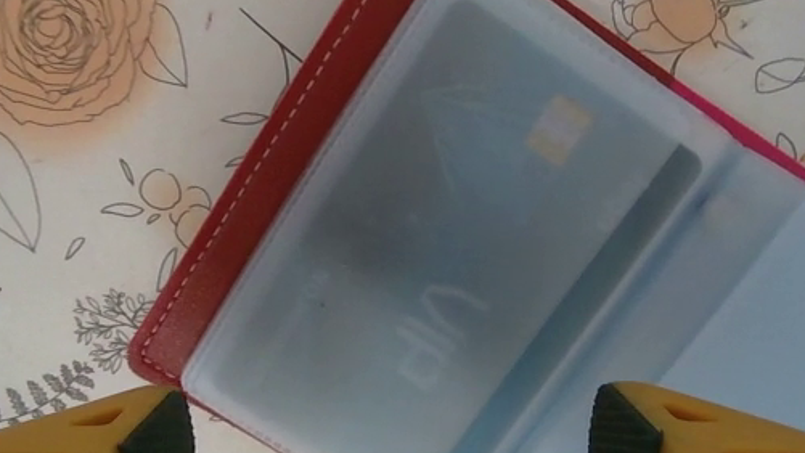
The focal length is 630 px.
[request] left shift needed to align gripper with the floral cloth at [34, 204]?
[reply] Yes
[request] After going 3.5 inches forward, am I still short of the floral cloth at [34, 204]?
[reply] No
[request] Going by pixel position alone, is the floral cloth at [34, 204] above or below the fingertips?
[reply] Above
